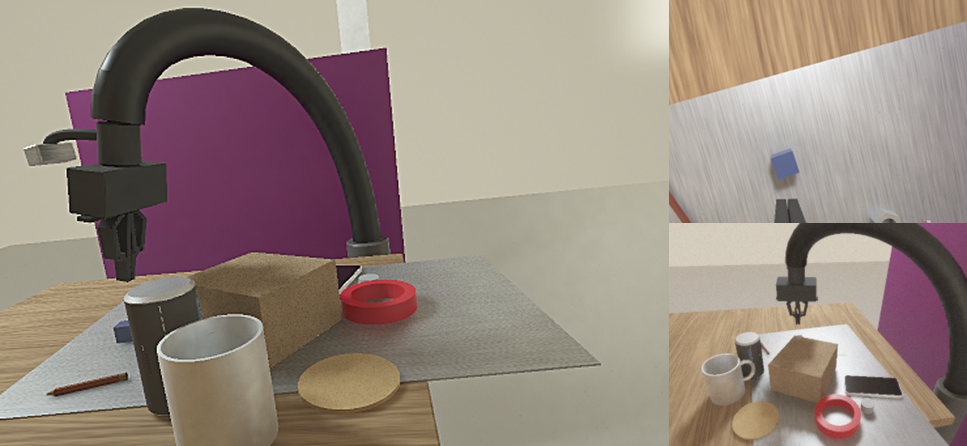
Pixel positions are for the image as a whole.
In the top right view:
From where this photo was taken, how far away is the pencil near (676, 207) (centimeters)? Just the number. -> 21.1
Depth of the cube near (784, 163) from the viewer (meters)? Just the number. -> 0.222
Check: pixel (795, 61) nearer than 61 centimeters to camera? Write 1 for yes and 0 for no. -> 1
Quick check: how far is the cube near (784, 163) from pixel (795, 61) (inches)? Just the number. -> 4.3
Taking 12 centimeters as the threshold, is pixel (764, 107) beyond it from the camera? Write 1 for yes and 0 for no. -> 1
